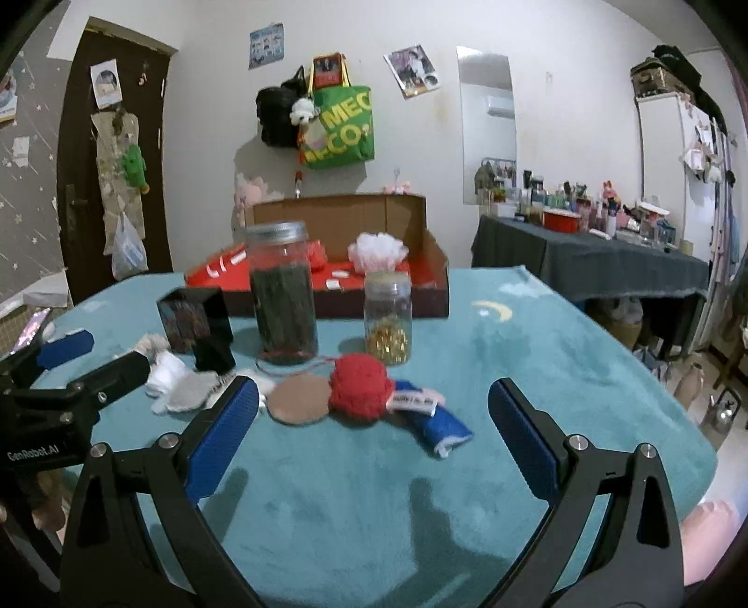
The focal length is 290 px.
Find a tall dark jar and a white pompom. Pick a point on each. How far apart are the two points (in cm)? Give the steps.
Tall dark jar: at (283, 293), depth ≈ 23.4 cm
White pompom: at (379, 250), depth ≈ 47.5 cm
Gap in the image plane ≈ 11.4 cm
Depth gap = 47.5 − 23.4 = 24.1 cm
Straight-line distance = √(gap in the image plane² + depth gap²) = √(11.4² + 24.1²) = 26.7 cm
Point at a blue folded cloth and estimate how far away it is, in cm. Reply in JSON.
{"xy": [437, 423], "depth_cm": 16.5}
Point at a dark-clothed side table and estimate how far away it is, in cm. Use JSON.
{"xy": [589, 264], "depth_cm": 72.4}
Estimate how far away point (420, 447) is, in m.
0.165
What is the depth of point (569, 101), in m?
1.046
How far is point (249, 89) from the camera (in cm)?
115.0
